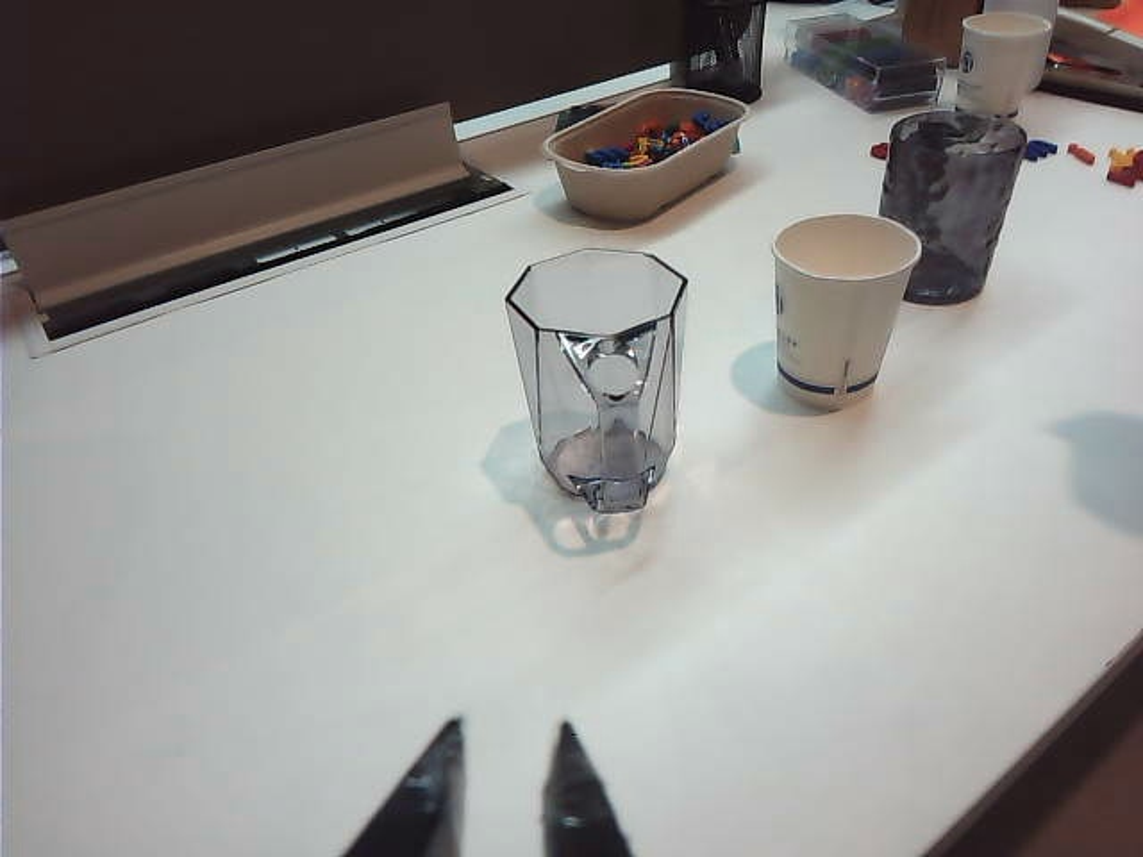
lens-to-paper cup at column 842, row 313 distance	40 centimetres
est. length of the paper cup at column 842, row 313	10 centimetres
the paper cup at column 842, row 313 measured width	6 centimetres
